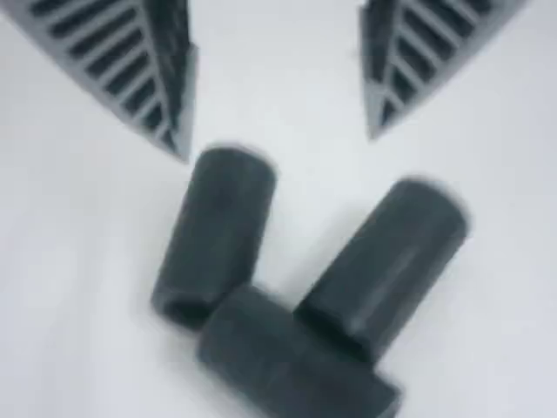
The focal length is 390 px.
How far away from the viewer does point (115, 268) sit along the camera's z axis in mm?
214

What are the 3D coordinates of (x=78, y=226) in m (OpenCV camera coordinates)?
(-0.099, 0.012, 0.202)

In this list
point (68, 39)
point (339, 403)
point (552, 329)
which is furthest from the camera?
point (552, 329)

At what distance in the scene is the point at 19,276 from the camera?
0.725ft

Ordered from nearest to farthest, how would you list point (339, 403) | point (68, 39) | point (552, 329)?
1. point (68, 39)
2. point (339, 403)
3. point (552, 329)

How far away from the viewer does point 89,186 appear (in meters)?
0.192

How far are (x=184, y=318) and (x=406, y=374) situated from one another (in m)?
0.141

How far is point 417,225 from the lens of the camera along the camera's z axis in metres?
0.167

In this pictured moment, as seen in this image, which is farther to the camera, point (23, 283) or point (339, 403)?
point (23, 283)

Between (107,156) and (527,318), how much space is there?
9.23 inches

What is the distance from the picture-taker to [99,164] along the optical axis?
0.185 meters

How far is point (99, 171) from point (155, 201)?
0.095ft

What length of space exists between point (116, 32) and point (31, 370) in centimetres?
25.5

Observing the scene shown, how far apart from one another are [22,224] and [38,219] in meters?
0.011

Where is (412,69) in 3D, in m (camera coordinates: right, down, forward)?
(0.036, -0.035, 0.103)

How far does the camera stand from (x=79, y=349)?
244mm

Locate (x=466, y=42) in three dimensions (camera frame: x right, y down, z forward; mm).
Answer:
(44, -36, 90)

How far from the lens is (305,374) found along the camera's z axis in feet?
0.519

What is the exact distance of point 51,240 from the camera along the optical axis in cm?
20.8

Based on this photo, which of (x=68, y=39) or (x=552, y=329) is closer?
(x=68, y=39)

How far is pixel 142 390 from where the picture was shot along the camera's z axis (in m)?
0.259

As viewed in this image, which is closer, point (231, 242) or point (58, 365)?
point (231, 242)

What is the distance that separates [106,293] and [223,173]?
10.5cm
